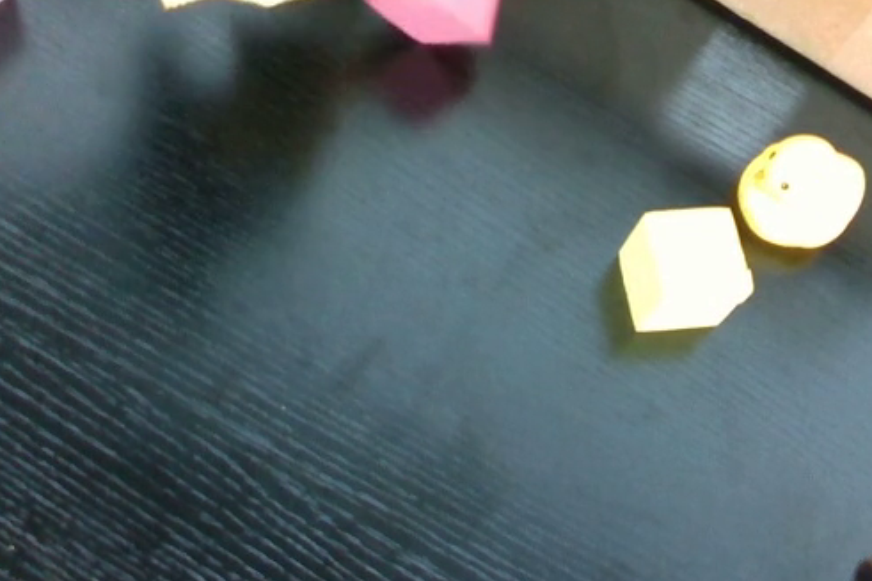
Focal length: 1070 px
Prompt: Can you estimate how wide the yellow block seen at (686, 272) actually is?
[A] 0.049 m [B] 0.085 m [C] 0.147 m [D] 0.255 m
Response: A

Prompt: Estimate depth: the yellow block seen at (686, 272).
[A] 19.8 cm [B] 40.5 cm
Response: B

